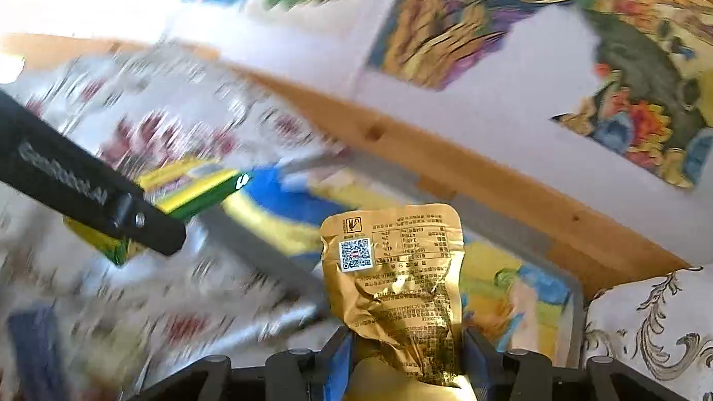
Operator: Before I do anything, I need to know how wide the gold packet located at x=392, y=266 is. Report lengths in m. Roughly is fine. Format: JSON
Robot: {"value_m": 0.05}
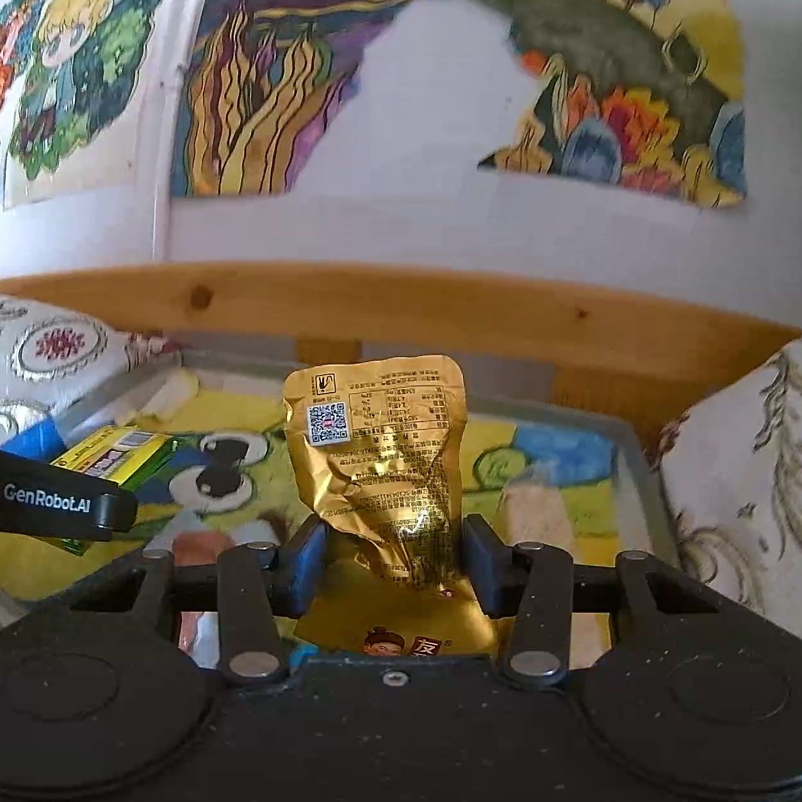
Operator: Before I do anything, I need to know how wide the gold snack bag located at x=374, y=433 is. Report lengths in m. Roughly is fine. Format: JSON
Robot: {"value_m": 0.05}
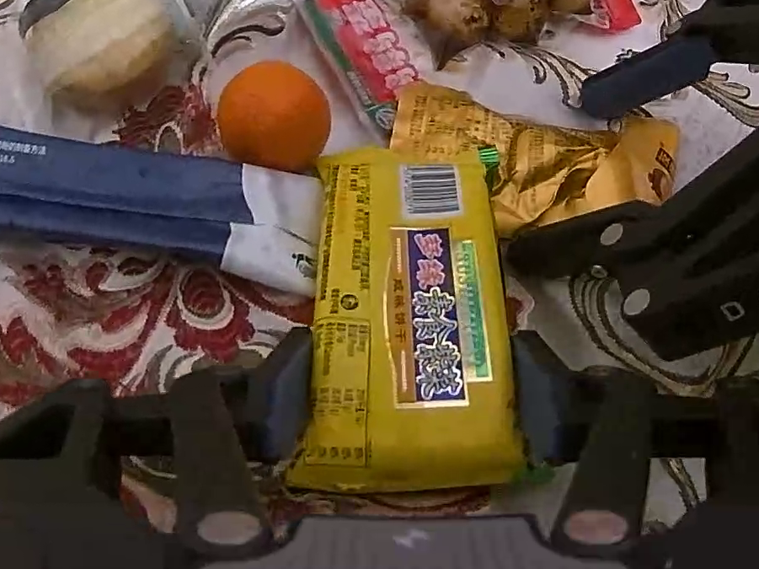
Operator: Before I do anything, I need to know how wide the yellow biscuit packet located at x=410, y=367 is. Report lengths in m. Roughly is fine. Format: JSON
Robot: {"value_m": 0.05}
